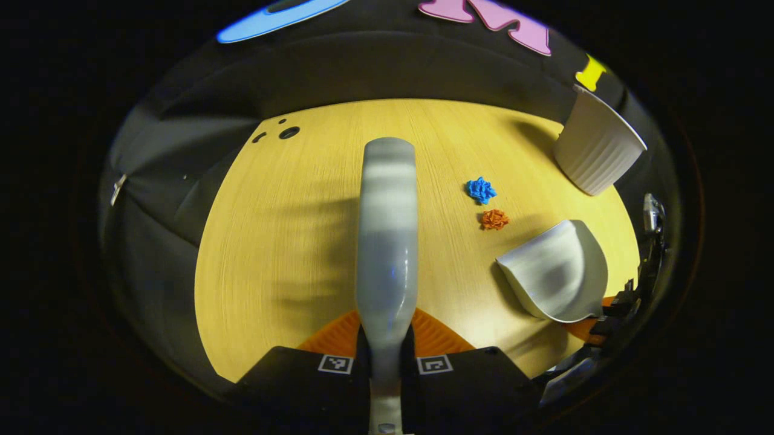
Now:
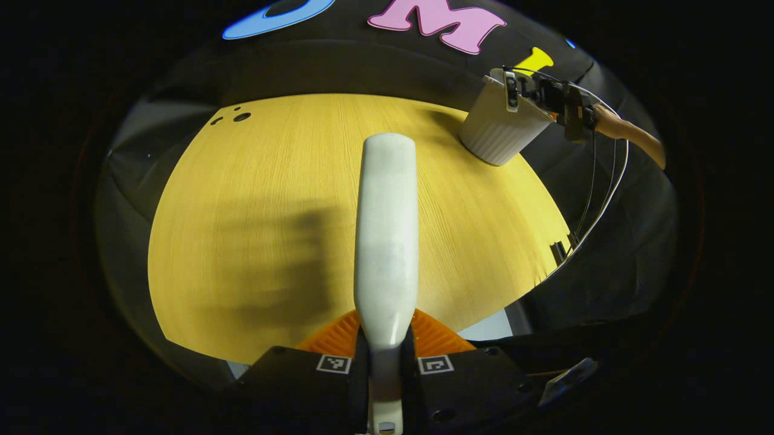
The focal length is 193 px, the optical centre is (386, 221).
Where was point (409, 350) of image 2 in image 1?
on the gripper
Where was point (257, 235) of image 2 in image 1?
hidden
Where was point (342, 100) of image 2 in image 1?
[415, 108]
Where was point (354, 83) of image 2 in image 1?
[423, 86]
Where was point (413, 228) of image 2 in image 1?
moved
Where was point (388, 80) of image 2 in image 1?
[462, 82]
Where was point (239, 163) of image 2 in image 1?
[304, 206]
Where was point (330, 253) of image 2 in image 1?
hidden
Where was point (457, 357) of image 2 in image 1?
on the gripper
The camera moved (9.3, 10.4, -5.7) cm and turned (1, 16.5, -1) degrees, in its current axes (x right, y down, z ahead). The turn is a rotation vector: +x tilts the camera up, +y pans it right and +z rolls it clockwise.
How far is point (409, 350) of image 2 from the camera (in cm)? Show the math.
In image 1: it moves with the camera, so can't triangulate
Estimated depth ≈ 8.1 cm
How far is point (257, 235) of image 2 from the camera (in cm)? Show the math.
In image 1: hidden, so can't triangulate
Estimated depth ≈ 23.0 cm
